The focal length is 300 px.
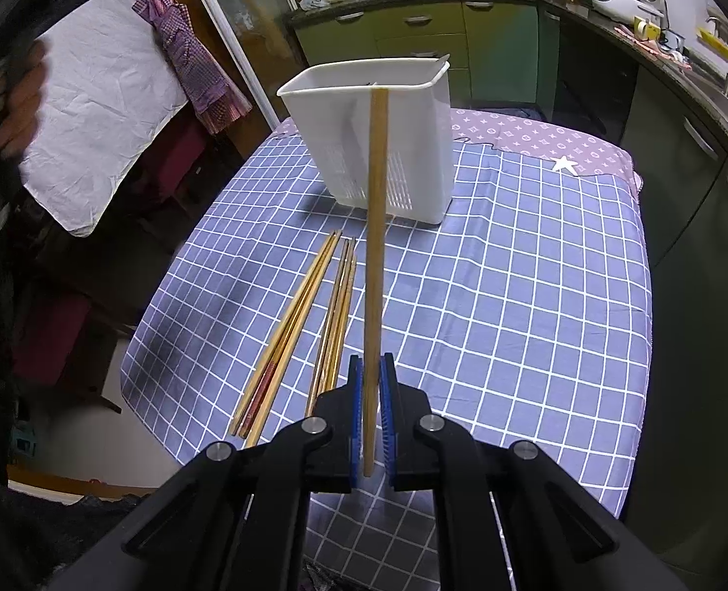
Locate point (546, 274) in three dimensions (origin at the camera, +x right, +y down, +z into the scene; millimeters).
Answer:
(170, -20, 248)

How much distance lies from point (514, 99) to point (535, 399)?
1835 mm

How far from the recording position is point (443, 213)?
291 mm

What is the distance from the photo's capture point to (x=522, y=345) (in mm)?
227

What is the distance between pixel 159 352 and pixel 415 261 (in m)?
0.334

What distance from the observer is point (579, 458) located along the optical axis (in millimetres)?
169

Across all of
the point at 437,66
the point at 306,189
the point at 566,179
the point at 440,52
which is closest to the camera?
the point at 437,66

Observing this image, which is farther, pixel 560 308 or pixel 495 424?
pixel 560 308

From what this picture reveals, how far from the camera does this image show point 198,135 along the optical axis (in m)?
1.177

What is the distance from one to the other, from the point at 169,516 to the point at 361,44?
1795mm

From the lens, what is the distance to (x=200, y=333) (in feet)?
1.045

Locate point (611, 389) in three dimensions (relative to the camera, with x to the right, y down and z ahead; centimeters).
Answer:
(20.9, 8.0, 18.4)

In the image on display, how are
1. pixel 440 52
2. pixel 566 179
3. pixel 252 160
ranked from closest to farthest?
1. pixel 566 179
2. pixel 252 160
3. pixel 440 52

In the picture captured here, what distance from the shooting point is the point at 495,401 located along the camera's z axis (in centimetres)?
21.3

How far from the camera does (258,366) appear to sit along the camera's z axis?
275 mm

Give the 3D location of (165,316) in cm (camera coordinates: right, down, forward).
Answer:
(-27.0, 2.9, 35.0)

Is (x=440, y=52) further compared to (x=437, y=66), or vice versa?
(x=440, y=52)

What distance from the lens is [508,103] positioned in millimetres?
1385

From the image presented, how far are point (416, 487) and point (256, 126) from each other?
150.6 cm

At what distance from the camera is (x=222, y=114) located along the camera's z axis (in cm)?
107.7

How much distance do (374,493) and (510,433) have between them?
11.6 centimetres

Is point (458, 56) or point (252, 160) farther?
point (458, 56)

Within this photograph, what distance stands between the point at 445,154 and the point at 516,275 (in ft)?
0.415
